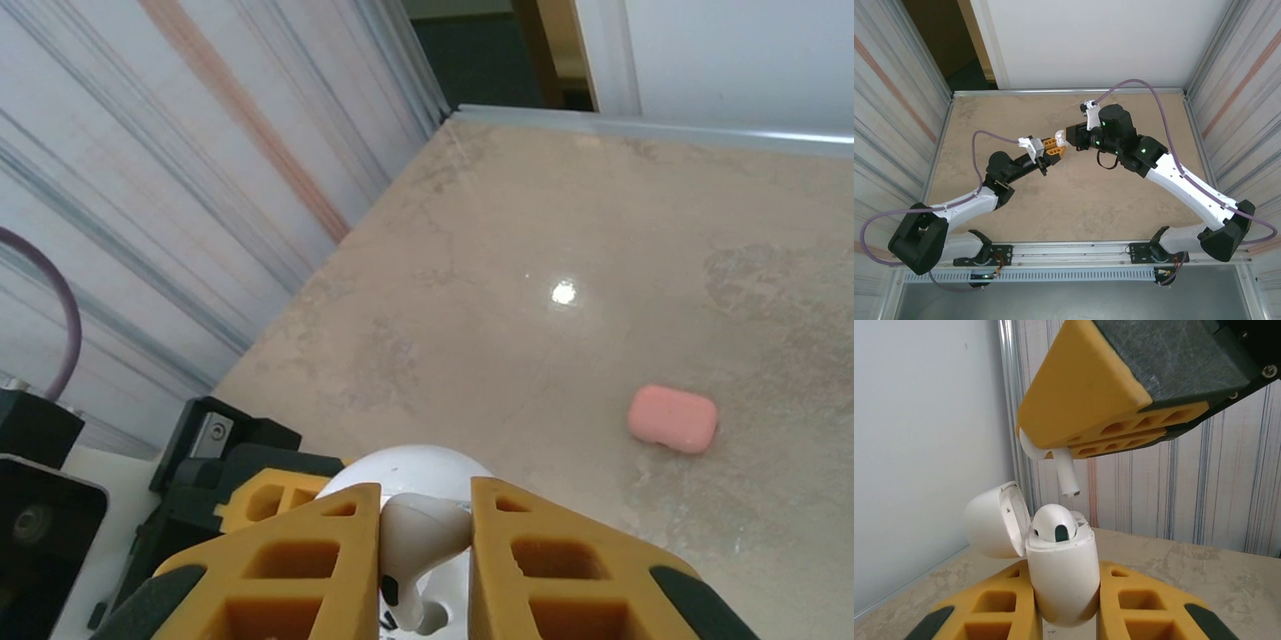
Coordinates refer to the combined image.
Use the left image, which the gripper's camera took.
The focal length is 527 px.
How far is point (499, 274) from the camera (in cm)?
57.6
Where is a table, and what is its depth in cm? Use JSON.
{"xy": [535, 213], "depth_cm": 60.8}
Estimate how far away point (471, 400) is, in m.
0.499
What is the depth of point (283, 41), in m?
0.665
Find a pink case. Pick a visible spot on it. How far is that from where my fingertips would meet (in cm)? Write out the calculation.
Where the fingertips would meet: at (427, 506), depth ≈ 9.4 cm
Pink case: at (674, 419), depth ≈ 38.9 cm
Ahead = object depth − fingertip depth = 38.9 − 9.4 = 29.5 cm
Right of the fingertips ≈ 18.6 cm
Down from the fingertips ≈ 4.3 cm
Distance = √(ahead² + right² + down²) = √(29.5² + 18.6² + 4.3²) = 35.1 cm
